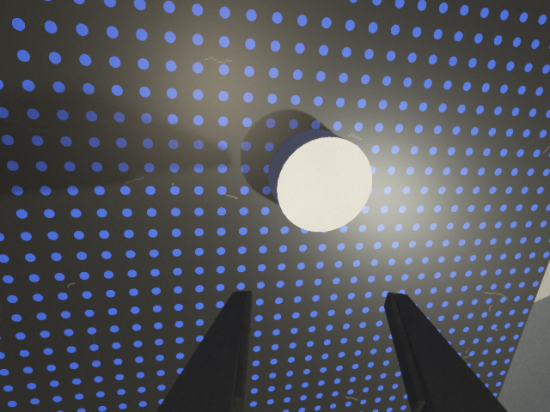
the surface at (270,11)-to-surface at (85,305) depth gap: 3.2 cm
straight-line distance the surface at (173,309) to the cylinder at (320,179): 10.8 cm
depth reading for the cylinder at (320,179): 16.4 cm
